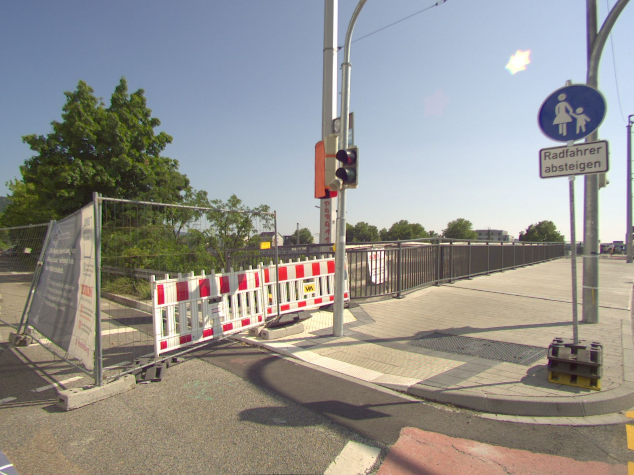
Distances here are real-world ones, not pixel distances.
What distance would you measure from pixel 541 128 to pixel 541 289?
861 cm

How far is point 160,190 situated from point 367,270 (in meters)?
15.4

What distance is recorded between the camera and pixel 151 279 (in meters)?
4.53

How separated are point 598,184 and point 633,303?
4.09 meters

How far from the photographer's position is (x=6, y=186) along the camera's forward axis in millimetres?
30461

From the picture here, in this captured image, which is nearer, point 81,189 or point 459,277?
point 459,277

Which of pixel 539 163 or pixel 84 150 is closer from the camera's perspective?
pixel 539 163

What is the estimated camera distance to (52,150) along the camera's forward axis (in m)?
20.5

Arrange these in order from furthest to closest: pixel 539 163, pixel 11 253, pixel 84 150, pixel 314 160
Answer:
1. pixel 11 253
2. pixel 84 150
3. pixel 314 160
4. pixel 539 163

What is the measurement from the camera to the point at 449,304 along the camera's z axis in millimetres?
8708

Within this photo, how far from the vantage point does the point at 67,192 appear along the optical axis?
21.7 m

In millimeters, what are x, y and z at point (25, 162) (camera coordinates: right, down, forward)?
(-15516, -3901, 19864)

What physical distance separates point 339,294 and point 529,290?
7370 mm

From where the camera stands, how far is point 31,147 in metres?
18.5

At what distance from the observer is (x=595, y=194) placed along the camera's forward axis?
7.09 metres

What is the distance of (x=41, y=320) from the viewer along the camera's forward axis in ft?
27.9

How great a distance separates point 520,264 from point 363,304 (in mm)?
13432

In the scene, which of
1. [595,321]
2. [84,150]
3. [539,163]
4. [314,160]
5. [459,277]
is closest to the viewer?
[539,163]

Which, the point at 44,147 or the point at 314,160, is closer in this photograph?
the point at 314,160

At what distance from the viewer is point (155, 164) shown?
2161cm

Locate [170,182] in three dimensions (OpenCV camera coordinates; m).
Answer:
(-7.14, -2.61, 18.73)

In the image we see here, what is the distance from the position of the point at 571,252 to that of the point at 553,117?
35.2m

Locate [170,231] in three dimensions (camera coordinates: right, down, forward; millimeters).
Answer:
(-6025, -222, 15758)
